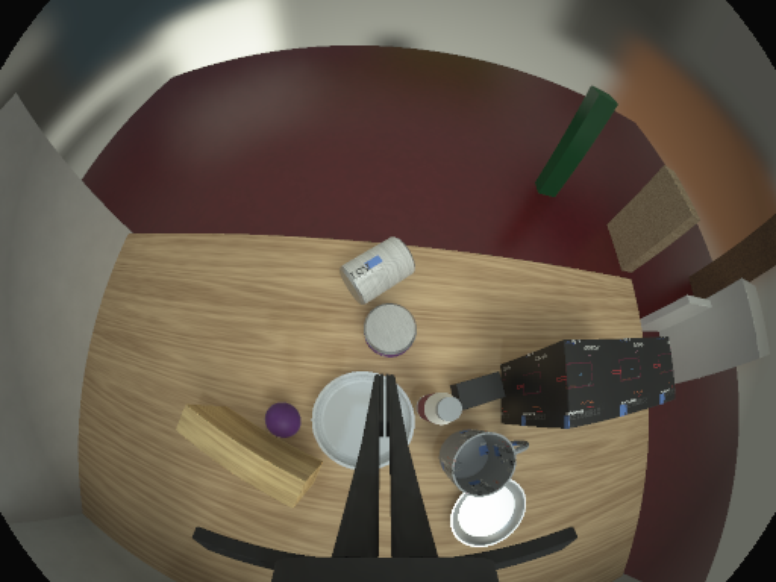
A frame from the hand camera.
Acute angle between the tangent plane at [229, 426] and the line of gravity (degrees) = 1°
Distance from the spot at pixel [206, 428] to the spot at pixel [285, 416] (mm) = 117 mm
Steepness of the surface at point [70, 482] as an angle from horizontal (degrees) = 90°
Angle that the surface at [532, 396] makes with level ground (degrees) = 90°
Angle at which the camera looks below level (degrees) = 67°
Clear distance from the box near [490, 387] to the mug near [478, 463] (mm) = 33 mm
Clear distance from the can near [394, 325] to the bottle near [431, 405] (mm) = 77 mm
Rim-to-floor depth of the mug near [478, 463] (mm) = 89 mm
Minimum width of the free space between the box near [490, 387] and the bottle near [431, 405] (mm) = 20 mm
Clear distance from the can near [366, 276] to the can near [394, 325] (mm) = 14 mm
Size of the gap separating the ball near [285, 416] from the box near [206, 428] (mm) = 10 mm
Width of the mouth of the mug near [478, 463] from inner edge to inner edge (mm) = 89 mm
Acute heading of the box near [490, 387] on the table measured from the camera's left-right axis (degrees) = 12°
